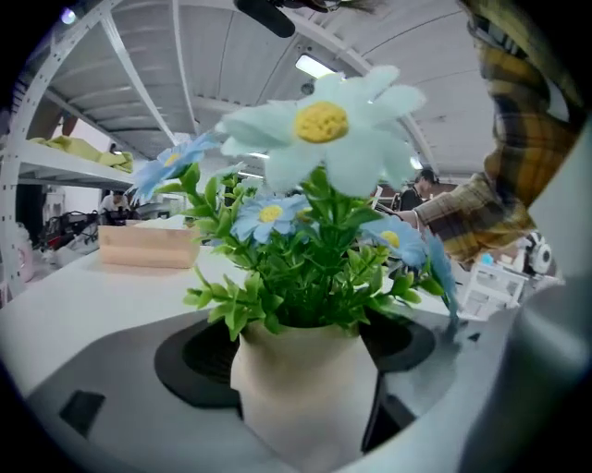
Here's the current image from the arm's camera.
Measured from the camera, the point at 181,274 is 0.22 meters away.
